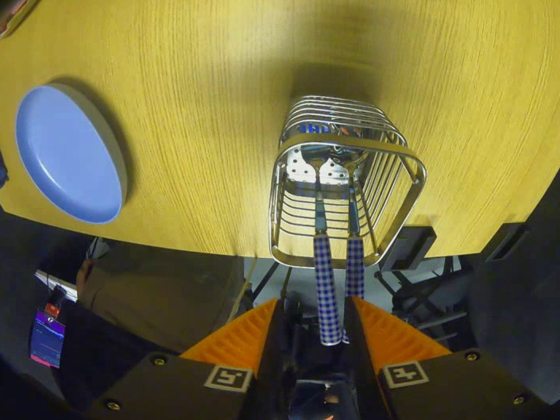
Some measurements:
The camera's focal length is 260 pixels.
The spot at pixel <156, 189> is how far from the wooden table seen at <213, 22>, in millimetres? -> Approximately 209 millimetres
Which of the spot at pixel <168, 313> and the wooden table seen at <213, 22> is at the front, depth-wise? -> The wooden table seen at <213, 22>
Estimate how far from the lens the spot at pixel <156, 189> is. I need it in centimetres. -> Approximately 27.8 centimetres
